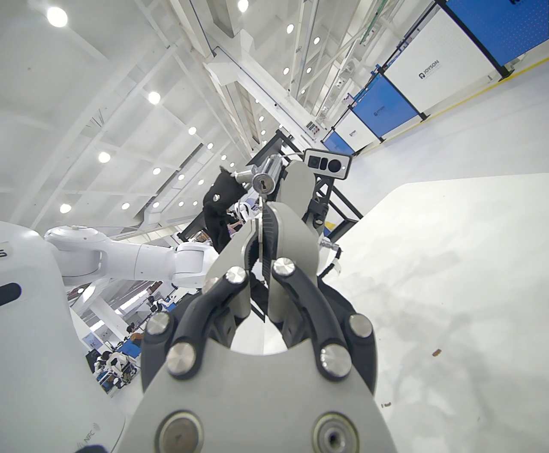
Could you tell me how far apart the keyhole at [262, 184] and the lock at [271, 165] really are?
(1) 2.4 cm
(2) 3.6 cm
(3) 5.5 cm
(1)
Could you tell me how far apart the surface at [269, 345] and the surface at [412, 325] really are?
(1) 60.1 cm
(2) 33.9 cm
(2)
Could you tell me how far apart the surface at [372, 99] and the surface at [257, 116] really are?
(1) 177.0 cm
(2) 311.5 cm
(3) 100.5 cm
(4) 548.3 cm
(2)
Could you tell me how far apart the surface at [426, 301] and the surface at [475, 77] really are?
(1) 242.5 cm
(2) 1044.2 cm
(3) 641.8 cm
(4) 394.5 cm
(4)
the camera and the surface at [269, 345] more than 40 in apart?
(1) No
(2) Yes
(1)
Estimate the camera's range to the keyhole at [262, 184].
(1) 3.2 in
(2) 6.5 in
(2)
